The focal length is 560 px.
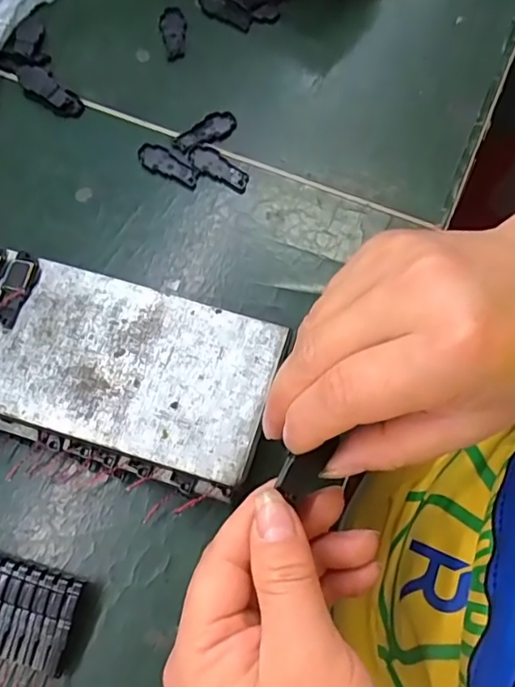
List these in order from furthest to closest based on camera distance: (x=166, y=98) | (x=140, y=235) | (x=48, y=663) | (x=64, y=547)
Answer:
(x=166, y=98) → (x=140, y=235) → (x=64, y=547) → (x=48, y=663)

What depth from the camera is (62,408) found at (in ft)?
0.82

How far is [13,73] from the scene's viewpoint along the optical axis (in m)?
0.36

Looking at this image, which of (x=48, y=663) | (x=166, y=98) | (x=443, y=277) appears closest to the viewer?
(x=443, y=277)

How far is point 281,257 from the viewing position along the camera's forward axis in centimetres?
31.2

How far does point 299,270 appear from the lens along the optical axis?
1.010 feet

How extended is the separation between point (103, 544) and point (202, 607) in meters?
0.09

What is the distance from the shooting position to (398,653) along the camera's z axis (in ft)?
0.96

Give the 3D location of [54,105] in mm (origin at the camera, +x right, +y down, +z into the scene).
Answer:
(-122, -141, 349)

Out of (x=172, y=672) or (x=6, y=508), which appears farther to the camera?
(x=6, y=508)

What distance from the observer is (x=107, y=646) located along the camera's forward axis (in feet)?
0.77

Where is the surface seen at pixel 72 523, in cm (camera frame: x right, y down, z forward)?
(-8.8, 8.5, 25.7)

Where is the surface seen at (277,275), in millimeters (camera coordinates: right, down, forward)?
(10, -36, 308)

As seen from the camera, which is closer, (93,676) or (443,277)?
(443,277)

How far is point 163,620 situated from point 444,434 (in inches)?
5.83

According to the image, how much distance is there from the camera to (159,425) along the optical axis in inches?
9.77

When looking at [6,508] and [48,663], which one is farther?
[6,508]

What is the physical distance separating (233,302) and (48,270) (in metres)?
0.09

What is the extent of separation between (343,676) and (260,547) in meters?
0.05

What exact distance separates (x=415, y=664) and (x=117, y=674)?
0.15m

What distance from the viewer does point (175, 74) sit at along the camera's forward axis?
364mm

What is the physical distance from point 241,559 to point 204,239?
18.4cm

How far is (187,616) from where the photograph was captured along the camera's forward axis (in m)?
0.18
